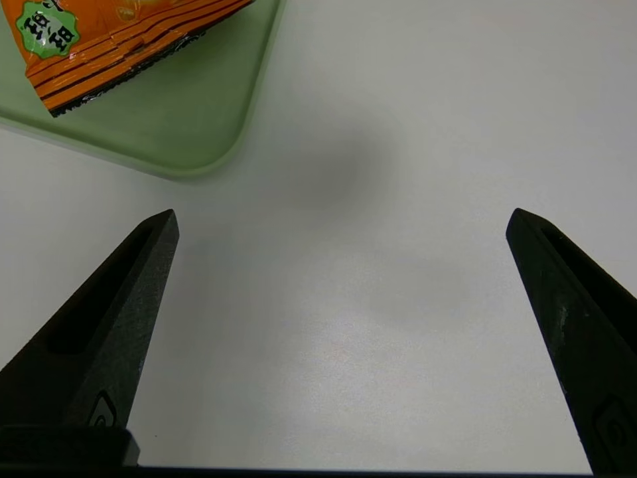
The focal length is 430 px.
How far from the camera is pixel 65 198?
22.6 centimetres

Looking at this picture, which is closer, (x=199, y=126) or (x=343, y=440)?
(x=199, y=126)

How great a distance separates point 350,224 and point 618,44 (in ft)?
0.589

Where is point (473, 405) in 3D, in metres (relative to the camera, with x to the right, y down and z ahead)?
(0.090, 0.097, 0.251)

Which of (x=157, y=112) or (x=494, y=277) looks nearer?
(x=157, y=112)

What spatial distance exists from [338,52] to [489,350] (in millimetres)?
187

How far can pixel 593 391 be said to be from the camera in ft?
0.266

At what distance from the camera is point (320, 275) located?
0.240 meters

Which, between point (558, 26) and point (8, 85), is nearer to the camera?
point (8, 85)

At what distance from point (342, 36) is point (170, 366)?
0.203 metres

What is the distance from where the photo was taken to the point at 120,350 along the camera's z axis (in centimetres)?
8.0

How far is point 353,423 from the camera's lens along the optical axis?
24.7 centimetres

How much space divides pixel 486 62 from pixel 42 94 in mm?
224

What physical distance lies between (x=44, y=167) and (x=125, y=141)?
0.047 metres

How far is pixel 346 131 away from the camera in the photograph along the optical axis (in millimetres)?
236

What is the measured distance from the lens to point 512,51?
0.240 m

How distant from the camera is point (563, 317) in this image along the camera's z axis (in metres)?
0.092

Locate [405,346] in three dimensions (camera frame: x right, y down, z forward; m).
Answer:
(0.049, 0.061, 0.246)

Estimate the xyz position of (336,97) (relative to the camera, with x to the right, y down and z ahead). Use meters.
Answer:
(0.009, -0.077, 0.234)

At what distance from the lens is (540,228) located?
106mm

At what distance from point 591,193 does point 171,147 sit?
0.235 m
